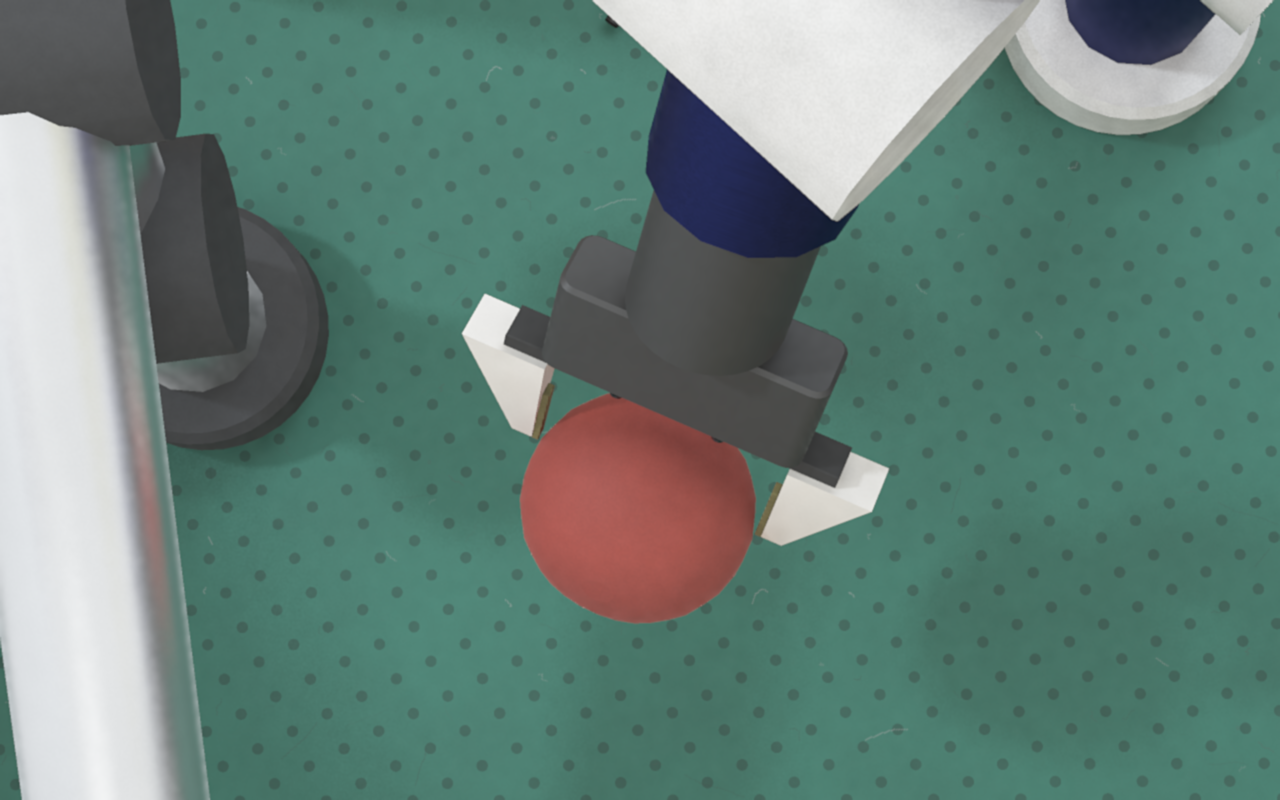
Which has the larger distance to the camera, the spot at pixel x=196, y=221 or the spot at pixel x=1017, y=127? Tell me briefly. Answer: The spot at pixel x=1017, y=127 sits farther back.
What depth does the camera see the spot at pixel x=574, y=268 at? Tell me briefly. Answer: The spot at pixel x=574, y=268 sits about 68.3 cm away.
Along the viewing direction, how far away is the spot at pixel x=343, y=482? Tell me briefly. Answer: That's 95.2 cm.
